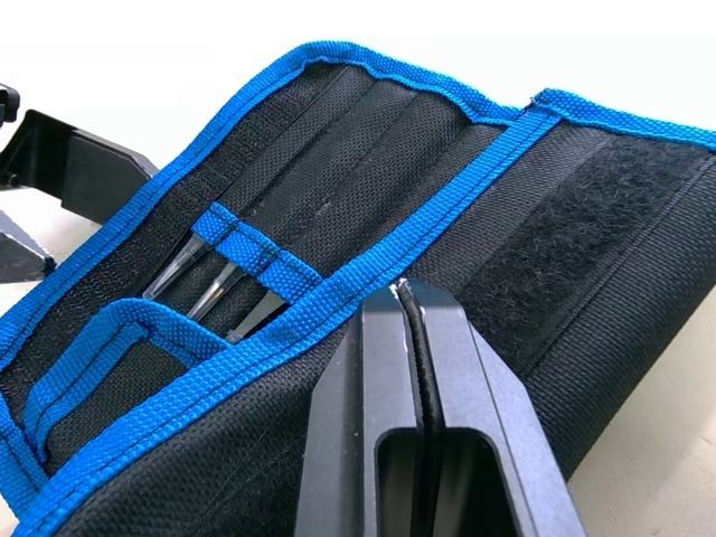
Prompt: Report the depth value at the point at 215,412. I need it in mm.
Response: Roughly 87mm

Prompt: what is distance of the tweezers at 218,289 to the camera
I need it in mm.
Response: Roughly 134mm

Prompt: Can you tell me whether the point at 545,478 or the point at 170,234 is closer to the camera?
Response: The point at 545,478

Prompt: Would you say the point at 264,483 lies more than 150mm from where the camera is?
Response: No

